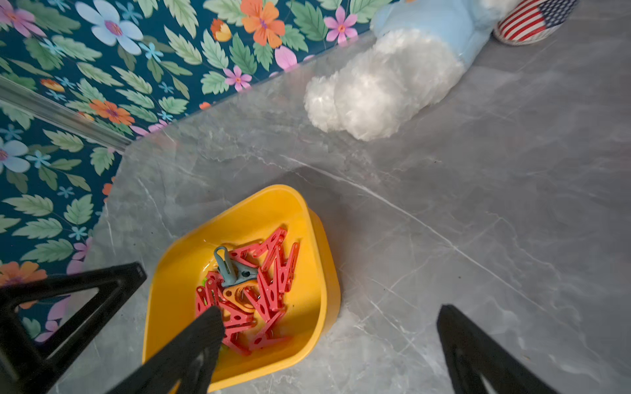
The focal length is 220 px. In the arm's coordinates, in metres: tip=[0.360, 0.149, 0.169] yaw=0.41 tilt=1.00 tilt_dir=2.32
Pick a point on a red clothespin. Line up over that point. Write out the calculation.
Red clothespin: pixel (277, 237)
Going straight down, the gripper lands at: (396, 312)
Error right in the image ≈ -0.140 m
Error up in the image ≈ 0.081 m
Image right, in the arm's axes = (cos(yaw), sin(yaw)) = (cos(0.41), sin(0.41)) = (0.917, 0.399)
Image up, in the arm's axes = (-sin(yaw), cos(yaw)) = (-0.399, 0.917)
Move = error right · image right + error up · image up = -0.140 · (0.917, 0.399) + 0.081 · (-0.399, 0.917) = (-0.161, 0.018) m
Target = tip + move = (0.360, 0.149) + (-0.161, 0.018) = (0.199, 0.167) m
Length of the move = √((-0.161)² + 0.018²) = 0.162 m
Already lined up (within 0.02 m)? 0.162 ≥ 0.02, so no
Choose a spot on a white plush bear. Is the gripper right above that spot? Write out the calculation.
White plush bear: pixel (432, 34)
Going straight down, the gripper lands at: (396, 312)
Error right in the image ≈ 0.079 m
Error up in the image ≈ 0.224 m
Image right, in the arm's axes = (cos(yaw), sin(yaw)) = (cos(0.41), sin(0.41)) = (0.917, 0.399)
Image up, in the arm's axes = (-sin(yaw), cos(yaw)) = (-0.399, 0.917)
Move = error right · image right + error up · image up = 0.079 · (0.917, 0.399) + 0.224 · (-0.399, 0.917) = (-0.017, 0.237) m
Target = tip + move = (0.360, 0.149) + (-0.017, 0.237) = (0.343, 0.386) m
Length of the move = √((-0.017)² + 0.237²) = 0.238 m
Lined up (within 0.02 m)? 0.238 ≥ 0.02, so no
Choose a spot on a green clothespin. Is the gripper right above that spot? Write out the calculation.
Green clothespin: pixel (235, 273)
Going straight down, the gripper lands at: (396, 312)
Error right in the image ≈ -0.200 m
Error up in the image ≈ 0.040 m
Image right, in the arm's axes = (cos(yaw), sin(yaw)) = (cos(0.41), sin(0.41)) = (0.917, 0.399)
Image up, in the arm's axes = (-sin(yaw), cos(yaw)) = (-0.399, 0.917)
Move = error right · image right + error up · image up = -0.200 · (0.917, 0.399) + 0.040 · (-0.399, 0.917) = (-0.199, -0.043) m
Target = tip + move = (0.360, 0.149) + (-0.199, -0.043) = (0.161, 0.106) m
Length of the move = √((-0.199)² + (-0.043)²) = 0.204 m
Lined up (within 0.02 m)? 0.204 ≥ 0.02, so no
